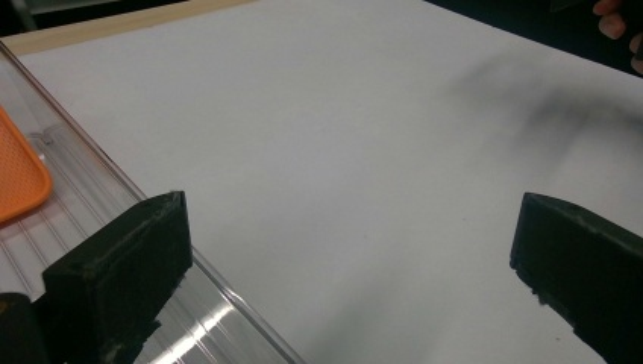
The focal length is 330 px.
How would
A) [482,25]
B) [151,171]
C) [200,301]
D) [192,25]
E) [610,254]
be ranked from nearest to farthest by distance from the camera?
1. [610,254]
2. [200,301]
3. [151,171]
4. [192,25]
5. [482,25]

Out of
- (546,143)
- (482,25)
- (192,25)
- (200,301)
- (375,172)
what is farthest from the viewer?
(482,25)

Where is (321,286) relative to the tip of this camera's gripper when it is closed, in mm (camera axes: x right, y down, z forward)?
(-9, 49, 65)

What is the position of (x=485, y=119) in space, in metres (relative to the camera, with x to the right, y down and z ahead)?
(0.158, -0.061, 0.316)

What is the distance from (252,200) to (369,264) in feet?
0.272

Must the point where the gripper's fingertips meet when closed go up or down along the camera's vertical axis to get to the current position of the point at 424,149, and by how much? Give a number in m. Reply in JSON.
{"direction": "up", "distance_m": 0.034}

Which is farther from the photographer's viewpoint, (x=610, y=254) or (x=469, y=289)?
(x=469, y=289)

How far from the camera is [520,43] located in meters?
0.459

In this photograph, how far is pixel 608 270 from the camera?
6.4 cm

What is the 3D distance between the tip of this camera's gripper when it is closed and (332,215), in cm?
9.9

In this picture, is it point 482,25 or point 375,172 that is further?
point 482,25

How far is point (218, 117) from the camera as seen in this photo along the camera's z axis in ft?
0.866

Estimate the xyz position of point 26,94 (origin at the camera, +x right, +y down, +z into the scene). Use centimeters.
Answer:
(-22.7, -6.7, 25.1)

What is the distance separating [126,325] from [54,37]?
43.0 cm

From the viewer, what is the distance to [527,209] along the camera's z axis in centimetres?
8.0

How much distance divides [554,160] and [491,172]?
7.2cm

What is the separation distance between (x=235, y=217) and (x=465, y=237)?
148mm

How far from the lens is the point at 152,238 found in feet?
0.227

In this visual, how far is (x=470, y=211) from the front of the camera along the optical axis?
0.758ft

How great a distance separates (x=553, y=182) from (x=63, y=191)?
34.8 centimetres

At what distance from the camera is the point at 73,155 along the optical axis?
0.216m

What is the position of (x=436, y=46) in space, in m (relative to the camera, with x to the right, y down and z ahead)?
(0.145, -0.173, 0.416)

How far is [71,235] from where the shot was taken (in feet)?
0.578

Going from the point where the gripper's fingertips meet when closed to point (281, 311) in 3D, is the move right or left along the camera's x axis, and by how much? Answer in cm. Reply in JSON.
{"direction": "left", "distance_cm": 3.0}

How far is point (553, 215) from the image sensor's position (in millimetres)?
74

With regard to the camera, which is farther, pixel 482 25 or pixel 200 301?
pixel 482 25

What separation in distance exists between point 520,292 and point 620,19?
254 mm
